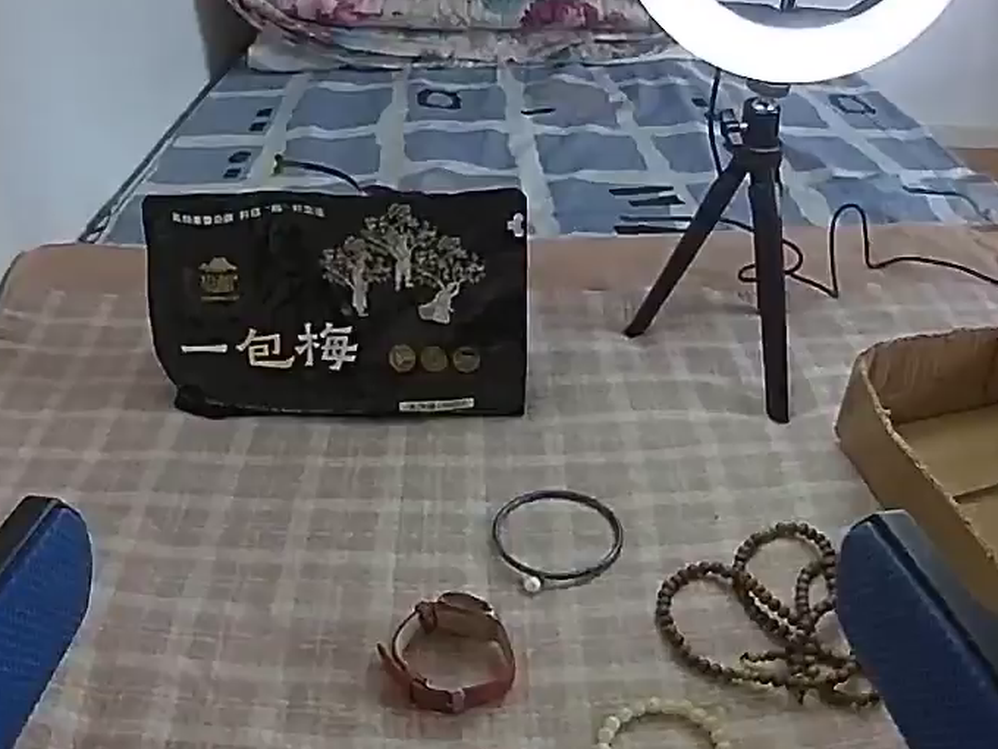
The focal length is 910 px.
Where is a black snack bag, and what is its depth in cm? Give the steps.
Location: (291, 298)
Endpoints: (148, 305), (525, 301)
Size in the image = √((525 - 148)² + (305 - 301)²) = 377 px
True size ≈ 23.4 cm
Distance = focal length · true size / size in the image = 910 · 23.4 / 377 = 56.5 cm
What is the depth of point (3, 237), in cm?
70.9
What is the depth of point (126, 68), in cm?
99.9
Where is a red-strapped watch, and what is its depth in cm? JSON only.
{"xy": [463, 616], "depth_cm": 40.8}
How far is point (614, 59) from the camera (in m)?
1.337
